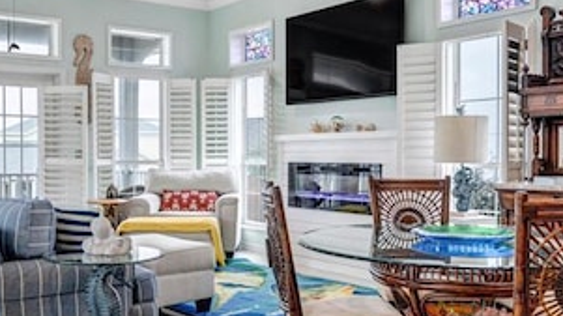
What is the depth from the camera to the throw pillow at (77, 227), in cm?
368.6
